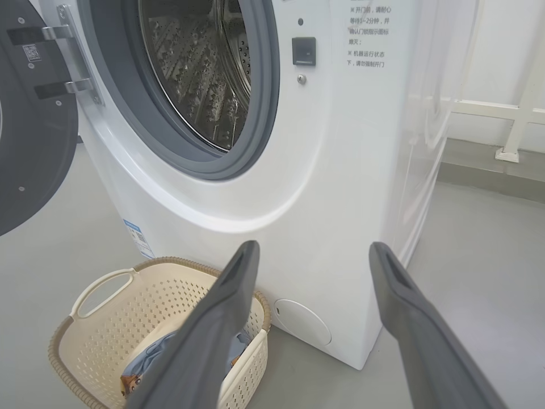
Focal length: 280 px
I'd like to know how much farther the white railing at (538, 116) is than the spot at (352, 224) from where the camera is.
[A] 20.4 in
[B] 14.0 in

A

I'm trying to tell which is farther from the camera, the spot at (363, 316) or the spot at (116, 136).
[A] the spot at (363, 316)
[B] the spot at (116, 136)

B

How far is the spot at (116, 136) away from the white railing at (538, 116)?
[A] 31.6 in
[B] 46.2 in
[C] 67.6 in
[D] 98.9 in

B

